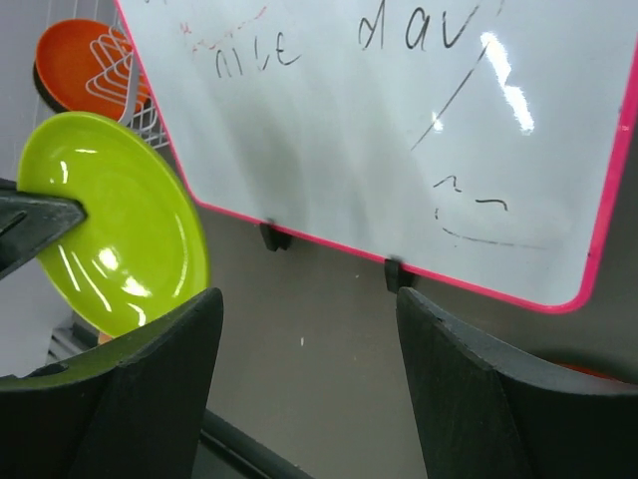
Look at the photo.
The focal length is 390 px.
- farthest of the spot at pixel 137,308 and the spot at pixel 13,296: The spot at pixel 13,296
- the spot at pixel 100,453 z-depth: 6.5 centimeters
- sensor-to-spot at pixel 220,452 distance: 44.5 centimeters
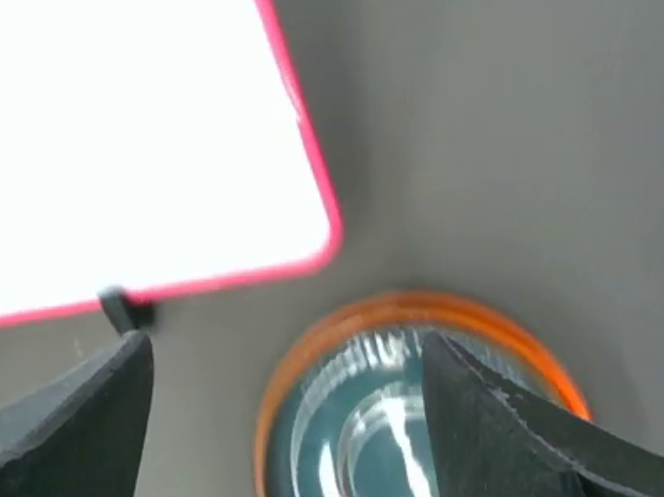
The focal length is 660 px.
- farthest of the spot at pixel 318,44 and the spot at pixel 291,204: The spot at pixel 318,44
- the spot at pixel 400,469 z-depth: 29.2 centimeters
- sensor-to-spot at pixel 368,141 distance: 33.4 centimeters
